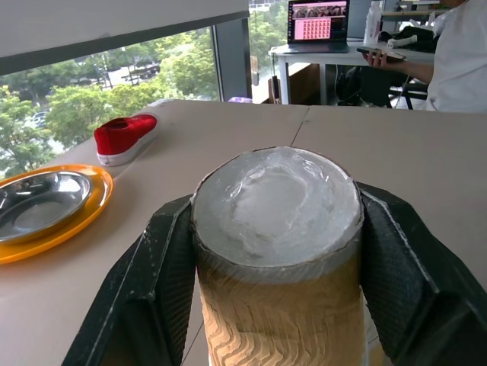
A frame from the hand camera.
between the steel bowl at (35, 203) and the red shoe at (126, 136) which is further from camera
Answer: The red shoe.
